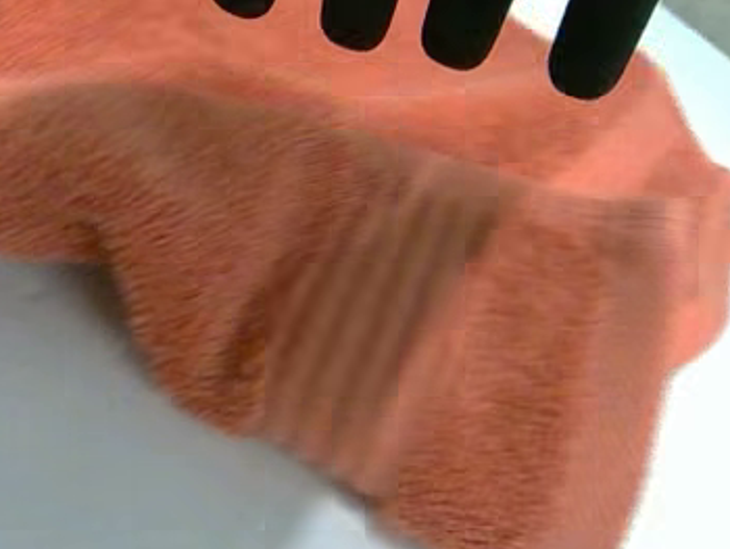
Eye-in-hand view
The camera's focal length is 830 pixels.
Which one's further back, the spot at (x=82, y=435) or the spot at (x=710, y=17)? The more distant is the spot at (x=710, y=17).
How far do you reckon the spot at (x=134, y=489) is from the spot at (x=82, y=435) (metres)? The distance is about 0.019m.
how far away is the spot at (x=685, y=82) from the spot at (x=726, y=370)
[metres] About 0.248m.
